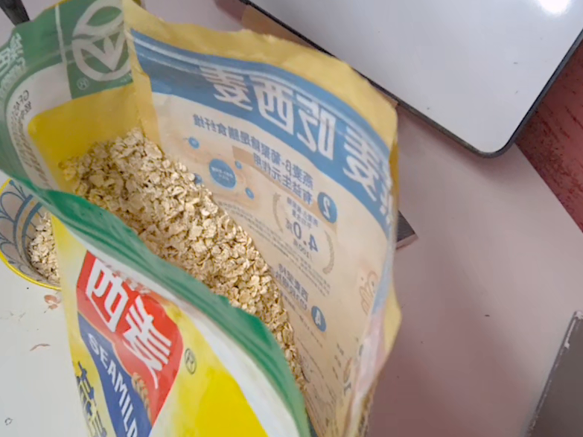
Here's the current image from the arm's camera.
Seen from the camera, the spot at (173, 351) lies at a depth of 0.142 metres.
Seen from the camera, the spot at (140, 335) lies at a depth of 0.151 metres.
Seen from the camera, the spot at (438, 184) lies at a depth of 0.558 metres.
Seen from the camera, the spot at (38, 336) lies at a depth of 0.371 metres.
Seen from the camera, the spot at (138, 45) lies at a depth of 0.212 metres.
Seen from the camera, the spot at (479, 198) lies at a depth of 0.558 metres.
